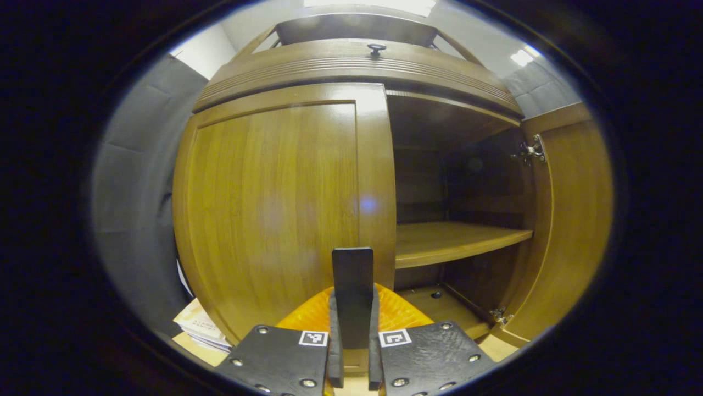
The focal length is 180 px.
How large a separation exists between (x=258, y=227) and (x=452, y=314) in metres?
0.53

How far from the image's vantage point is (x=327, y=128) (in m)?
0.17

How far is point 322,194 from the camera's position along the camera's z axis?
0.17 metres

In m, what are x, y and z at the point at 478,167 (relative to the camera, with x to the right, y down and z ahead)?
(0.330, -0.098, 0.360)

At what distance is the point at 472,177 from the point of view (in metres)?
0.39

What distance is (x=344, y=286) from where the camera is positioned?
0.13 m

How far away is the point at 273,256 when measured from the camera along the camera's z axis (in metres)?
0.17

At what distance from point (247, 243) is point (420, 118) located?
0.34 metres

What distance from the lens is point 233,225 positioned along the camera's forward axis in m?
0.17

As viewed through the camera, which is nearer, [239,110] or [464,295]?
[239,110]

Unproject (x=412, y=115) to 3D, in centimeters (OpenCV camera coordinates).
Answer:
(10.5, -16.2, 25.1)

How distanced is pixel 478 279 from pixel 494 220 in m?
0.19

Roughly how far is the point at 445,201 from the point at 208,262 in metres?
0.63

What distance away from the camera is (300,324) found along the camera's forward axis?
3.18 inches

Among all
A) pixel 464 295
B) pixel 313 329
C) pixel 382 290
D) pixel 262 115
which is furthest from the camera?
pixel 464 295

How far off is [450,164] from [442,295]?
0.49 meters

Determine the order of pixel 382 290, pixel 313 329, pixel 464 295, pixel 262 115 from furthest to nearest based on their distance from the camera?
pixel 464 295 → pixel 262 115 → pixel 382 290 → pixel 313 329

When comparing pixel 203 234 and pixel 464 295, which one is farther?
pixel 464 295

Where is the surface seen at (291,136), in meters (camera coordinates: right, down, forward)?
(-0.064, -0.079, 0.171)

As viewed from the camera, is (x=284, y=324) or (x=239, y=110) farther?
(x=239, y=110)

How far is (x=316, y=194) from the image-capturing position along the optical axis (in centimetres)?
17.2

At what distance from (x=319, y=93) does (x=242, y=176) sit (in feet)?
0.47

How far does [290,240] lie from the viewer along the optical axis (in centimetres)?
17.2
